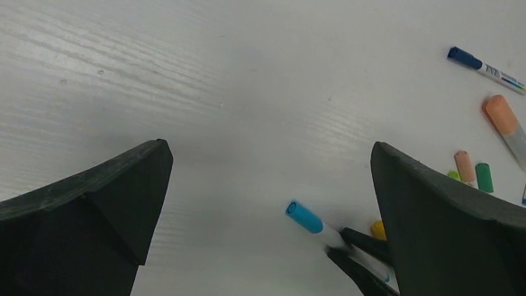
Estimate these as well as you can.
1. How far is the salmon highlighter at column 508, row 125 from me, looking through this camera? Tell me briefly.
Maybe 36.8 cm.
2. Q: lateral offset of the salmon highlighter at column 508, row 125 from the end effector's fingertips. Tell me briefly.
Probably 24.3 cm to the right.
